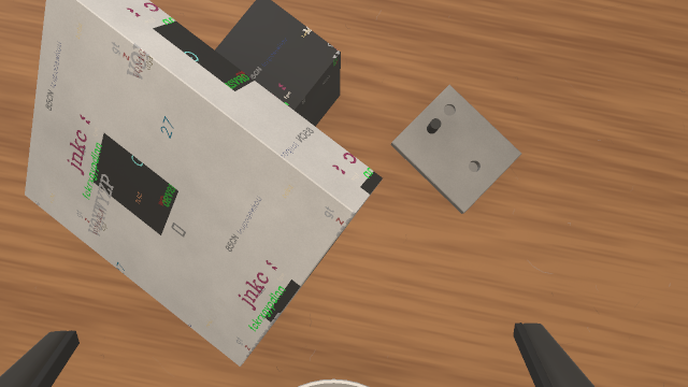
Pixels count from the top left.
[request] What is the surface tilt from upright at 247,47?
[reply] 90°
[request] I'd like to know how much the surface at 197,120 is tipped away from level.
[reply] 44°
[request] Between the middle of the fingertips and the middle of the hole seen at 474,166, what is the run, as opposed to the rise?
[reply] 12.4 centimetres
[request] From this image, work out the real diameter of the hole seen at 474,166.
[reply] 0.8 centimetres
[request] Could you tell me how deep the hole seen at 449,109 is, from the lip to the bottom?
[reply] 0.3 centimetres
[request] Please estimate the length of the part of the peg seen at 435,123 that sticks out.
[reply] 1.5 centimetres
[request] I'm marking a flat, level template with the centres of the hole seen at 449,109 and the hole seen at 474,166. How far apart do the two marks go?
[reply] 4.1 centimetres
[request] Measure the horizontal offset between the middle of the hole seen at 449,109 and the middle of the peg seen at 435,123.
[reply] 1.8 centimetres
